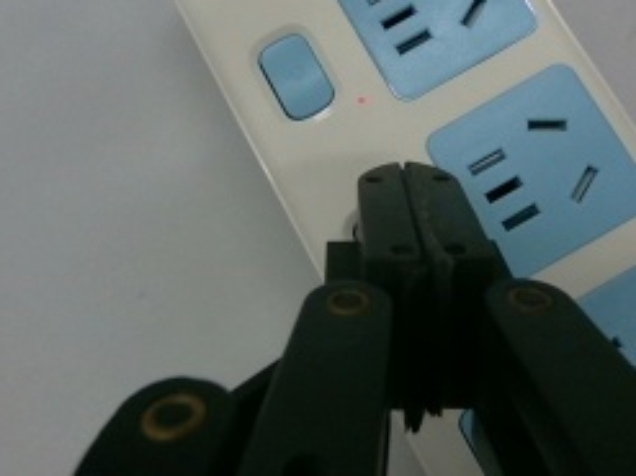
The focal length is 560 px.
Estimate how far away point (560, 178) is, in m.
0.111
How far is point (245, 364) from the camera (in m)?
0.138
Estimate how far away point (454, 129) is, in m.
0.114
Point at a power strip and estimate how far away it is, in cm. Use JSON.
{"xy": [238, 29], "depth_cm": 12.2}
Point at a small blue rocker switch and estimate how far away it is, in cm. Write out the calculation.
Pixel: (292, 73)
Edge pixels: (276, 42), (316, 111)
Span in pixels = sqrt((316 - 276)**2 + (111 - 42)**2) = 80 px
Actual span ~ 1.8 cm
Distance = focal length * actual span / span in pixels = 560 * 1.8 / 80 = 12.6 cm
